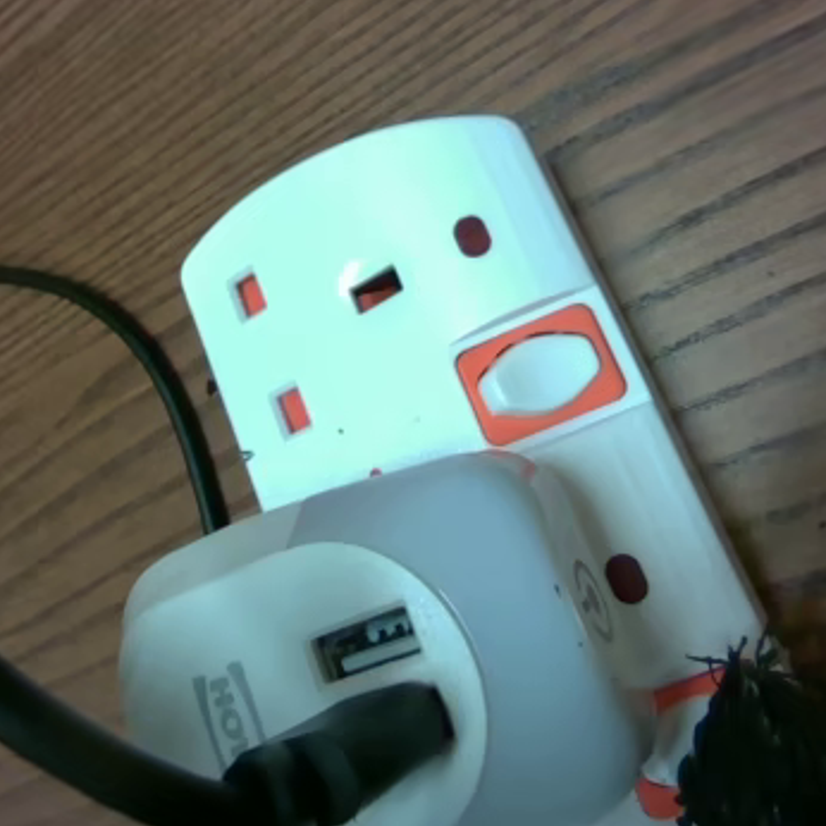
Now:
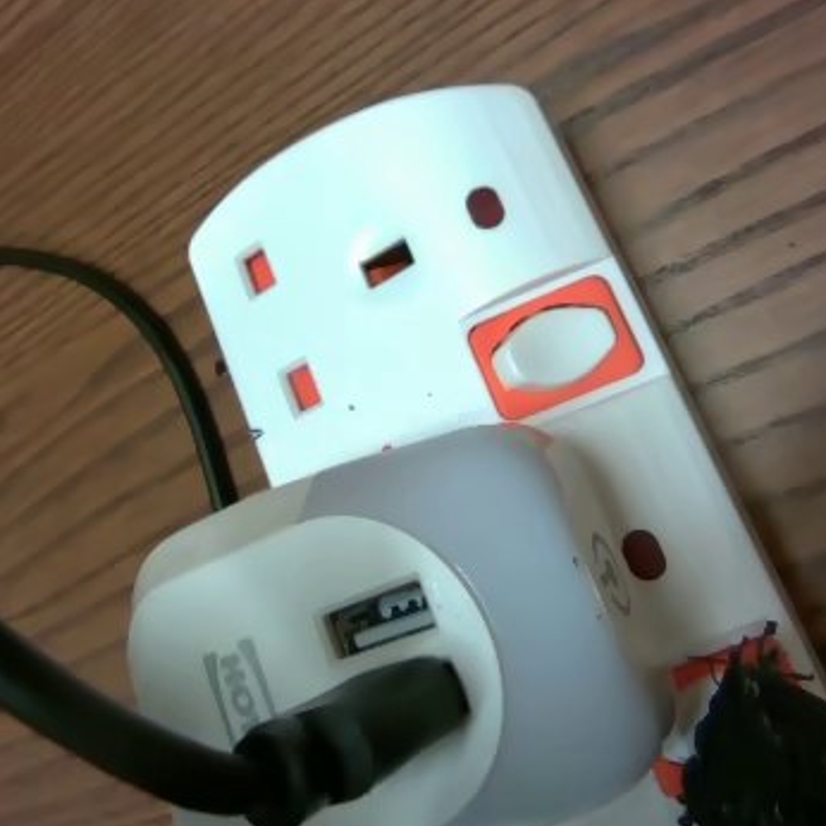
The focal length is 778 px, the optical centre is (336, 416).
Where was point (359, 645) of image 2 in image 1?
[346, 669]
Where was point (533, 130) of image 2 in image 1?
[519, 160]
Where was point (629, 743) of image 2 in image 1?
[610, 765]
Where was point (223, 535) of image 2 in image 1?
[212, 560]
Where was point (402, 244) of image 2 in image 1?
[390, 271]
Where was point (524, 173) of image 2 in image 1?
[510, 202]
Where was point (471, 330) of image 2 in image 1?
[459, 356]
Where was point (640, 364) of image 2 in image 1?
[624, 390]
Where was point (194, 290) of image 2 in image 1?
[186, 311]
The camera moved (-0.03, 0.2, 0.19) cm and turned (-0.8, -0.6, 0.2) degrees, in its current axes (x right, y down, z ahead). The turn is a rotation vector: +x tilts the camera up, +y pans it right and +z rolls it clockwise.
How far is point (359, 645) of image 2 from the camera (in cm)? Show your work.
Match in image 1: (346, 669)
Lens distortion: small
With the camera's turn undone = (346, 669) rotated by (0.8, 0.6, -0.2) degrees = (355, 657)
Shift in y = 657 - 645 = 12 px
Pixels from centre = 657 - 416 = 241 px
Depth = (focal length * move down - pixels from centre * move ahead) / shift = (778 * 0.2 - 241 * 0.19) / 12 = (155.6 - 45.79) / 12 = 109.81 / 12 = 9.2 cm
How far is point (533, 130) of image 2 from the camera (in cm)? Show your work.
Match in image 1: (519, 160)
Lens distortion: small
With the camera's turn undone = (519, 160) rotated by (0.8, 0.6, -0.2) degrees = (528, 147)
Shift in y = 147 - 130 = 17 px
Pixels from centre = 147 - 416 = -269 px
Depth = (focal length * move down - pixels from centre * move ahead) / shift = (778 * 0.2 - (-269) * 0.19) / 17 = (155.6 - (-51.11)) / 17 = 206.71 / 17 = 12.2 cm
